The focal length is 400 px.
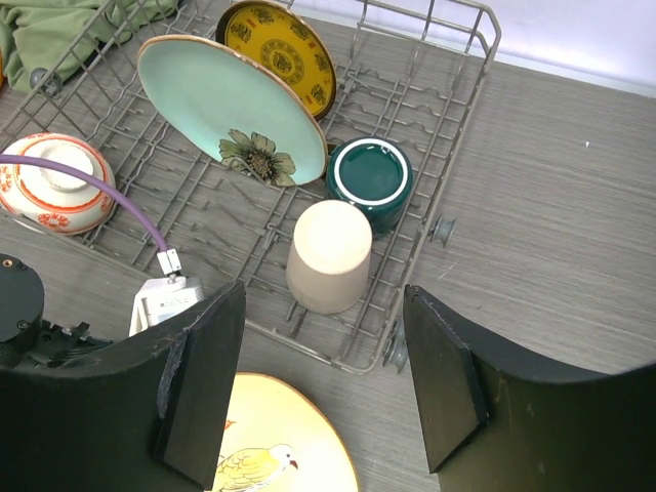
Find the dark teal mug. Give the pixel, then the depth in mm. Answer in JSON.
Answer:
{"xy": [369, 176], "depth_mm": 379}

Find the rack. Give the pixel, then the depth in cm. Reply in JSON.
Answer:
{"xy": [451, 41], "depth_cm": 55.0}

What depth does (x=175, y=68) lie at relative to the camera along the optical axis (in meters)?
0.360

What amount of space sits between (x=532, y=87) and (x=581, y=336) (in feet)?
1.061

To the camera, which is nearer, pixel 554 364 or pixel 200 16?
pixel 554 364

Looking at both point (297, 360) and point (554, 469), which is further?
point (297, 360)

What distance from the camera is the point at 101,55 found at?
1.637 ft

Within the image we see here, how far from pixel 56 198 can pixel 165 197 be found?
0.369 ft

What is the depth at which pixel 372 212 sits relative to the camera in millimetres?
370

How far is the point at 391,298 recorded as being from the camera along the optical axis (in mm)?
428

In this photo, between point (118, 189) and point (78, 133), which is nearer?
point (118, 189)

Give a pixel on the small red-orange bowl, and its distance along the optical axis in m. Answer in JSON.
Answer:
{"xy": [53, 186], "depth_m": 0.388}

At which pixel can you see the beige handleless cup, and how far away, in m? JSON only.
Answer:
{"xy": [328, 254], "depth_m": 0.305}

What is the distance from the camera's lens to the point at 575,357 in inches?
15.85

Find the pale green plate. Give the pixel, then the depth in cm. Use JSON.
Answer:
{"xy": [227, 108], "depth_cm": 40.1}

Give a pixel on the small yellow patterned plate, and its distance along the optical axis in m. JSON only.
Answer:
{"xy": [279, 50], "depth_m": 0.443}

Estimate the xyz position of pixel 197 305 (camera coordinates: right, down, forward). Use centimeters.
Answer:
(-4.0, 1.8, 12.0)

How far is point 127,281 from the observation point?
17.49 inches

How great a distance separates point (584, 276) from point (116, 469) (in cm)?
48.1

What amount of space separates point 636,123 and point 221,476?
24.43 inches

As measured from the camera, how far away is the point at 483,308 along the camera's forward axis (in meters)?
0.423

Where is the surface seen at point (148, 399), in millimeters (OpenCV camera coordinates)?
(-33, 28, 72)

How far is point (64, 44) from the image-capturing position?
51.6cm
